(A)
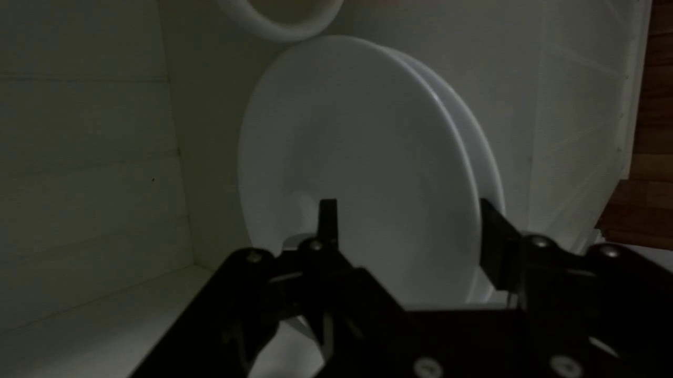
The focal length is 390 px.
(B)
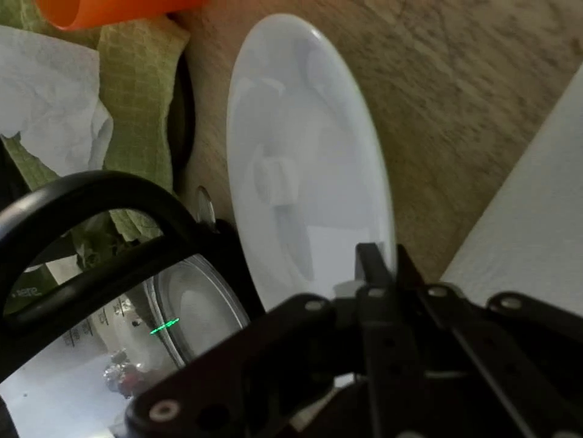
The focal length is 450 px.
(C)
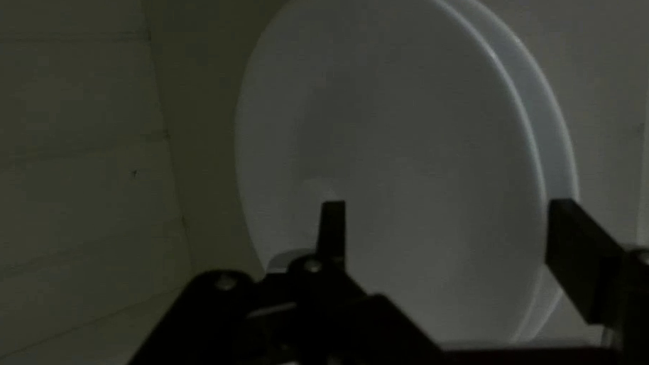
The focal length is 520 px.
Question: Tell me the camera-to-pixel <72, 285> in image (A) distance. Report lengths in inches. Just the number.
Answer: 12.0

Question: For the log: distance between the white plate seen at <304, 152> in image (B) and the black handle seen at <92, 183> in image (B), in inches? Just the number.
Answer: 4.5

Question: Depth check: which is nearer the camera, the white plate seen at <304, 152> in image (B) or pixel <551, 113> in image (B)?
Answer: pixel <551, 113> in image (B)

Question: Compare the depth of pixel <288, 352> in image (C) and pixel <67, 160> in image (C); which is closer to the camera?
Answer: pixel <288, 352> in image (C)

